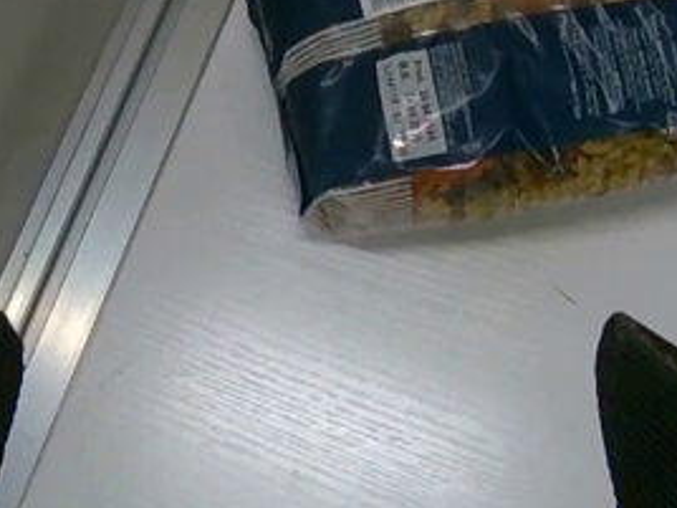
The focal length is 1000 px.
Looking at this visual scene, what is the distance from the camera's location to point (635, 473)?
12.4cm

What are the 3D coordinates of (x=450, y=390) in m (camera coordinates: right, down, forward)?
(0.044, 0.053, 0.390)

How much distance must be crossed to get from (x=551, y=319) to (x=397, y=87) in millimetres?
114

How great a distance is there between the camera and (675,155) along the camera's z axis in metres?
0.370

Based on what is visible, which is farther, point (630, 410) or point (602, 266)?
point (602, 266)

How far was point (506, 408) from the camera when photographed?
15.29 inches

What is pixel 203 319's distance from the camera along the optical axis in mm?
399

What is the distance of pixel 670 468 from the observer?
0.359ft

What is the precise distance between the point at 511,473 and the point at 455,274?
81 millimetres

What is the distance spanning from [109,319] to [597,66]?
0.212 m

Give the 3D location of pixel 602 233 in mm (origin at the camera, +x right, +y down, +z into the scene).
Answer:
(108, -8, 406)

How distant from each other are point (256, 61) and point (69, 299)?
0.419ft

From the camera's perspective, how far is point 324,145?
359 millimetres

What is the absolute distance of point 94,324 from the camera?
15.72 inches

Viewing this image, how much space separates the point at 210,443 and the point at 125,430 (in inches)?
1.33

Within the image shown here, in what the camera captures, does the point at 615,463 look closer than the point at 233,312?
Yes

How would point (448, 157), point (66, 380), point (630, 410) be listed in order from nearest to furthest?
point (630, 410)
point (448, 157)
point (66, 380)

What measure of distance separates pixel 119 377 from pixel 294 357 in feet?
0.226

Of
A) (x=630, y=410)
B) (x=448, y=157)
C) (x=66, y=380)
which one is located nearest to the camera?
(x=630, y=410)

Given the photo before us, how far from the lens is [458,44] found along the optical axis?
0.358 meters

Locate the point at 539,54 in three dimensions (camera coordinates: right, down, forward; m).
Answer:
(0.073, -0.072, 0.357)

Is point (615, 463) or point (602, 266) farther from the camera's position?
point (602, 266)

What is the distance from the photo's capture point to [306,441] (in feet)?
1.265
